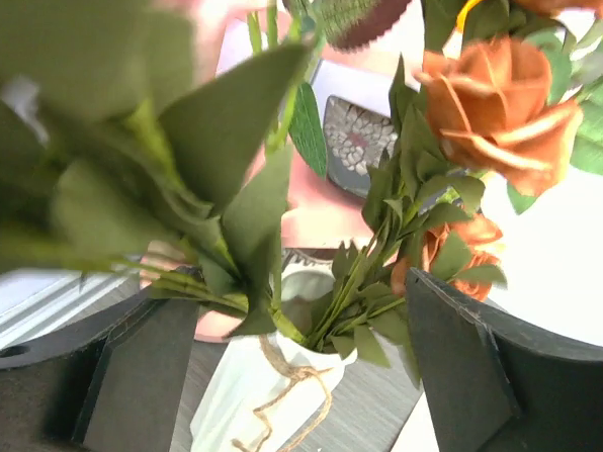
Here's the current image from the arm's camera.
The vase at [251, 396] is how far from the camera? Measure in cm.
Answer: 24.2 cm
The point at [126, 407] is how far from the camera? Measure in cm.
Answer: 9.3 cm
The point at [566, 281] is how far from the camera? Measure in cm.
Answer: 64.6 cm
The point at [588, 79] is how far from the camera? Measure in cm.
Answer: 16.6 cm
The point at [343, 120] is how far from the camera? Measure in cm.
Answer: 46.3 cm
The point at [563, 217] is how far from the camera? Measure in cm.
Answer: 60.5 cm
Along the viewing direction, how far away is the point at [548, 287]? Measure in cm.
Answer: 66.5 cm
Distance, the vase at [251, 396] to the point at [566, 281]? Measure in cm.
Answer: 62.2 cm
